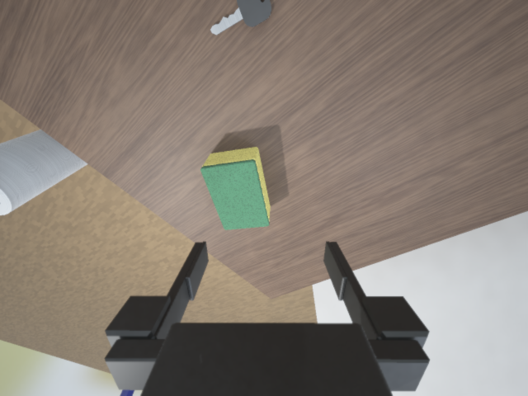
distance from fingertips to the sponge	14.2 cm.
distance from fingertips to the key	20.1 cm.
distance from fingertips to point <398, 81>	21.7 cm.
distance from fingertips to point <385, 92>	20.9 cm.
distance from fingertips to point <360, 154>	20.1 cm.
